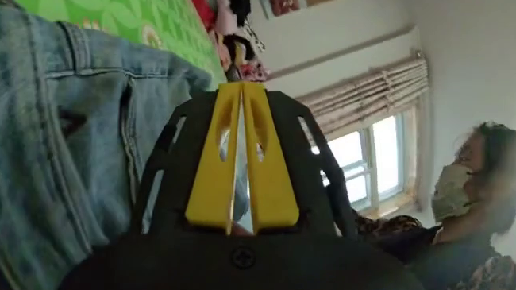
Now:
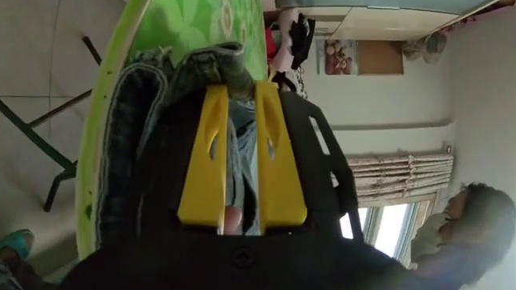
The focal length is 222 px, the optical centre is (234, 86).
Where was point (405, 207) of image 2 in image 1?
[393, 120]
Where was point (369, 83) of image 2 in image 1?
[321, 12]
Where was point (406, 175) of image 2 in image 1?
[385, 90]
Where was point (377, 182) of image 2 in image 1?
[360, 105]
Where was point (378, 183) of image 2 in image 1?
[361, 106]
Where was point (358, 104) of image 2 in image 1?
[316, 36]
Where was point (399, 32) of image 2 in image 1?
out of view
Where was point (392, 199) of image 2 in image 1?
[378, 115]
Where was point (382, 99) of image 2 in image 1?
[339, 24]
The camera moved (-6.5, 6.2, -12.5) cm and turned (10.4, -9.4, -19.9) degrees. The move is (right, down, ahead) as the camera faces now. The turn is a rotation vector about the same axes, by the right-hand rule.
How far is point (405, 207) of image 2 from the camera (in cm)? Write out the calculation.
Match in image 1: (393, 120)
Lens distortion: too large to triangulate
Estimated depth ≈ 229.0 cm
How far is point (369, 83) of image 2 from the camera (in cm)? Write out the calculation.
Match in image 1: (321, 12)
Lens distortion: too large to triangulate
Estimated depth ≈ 238.4 cm
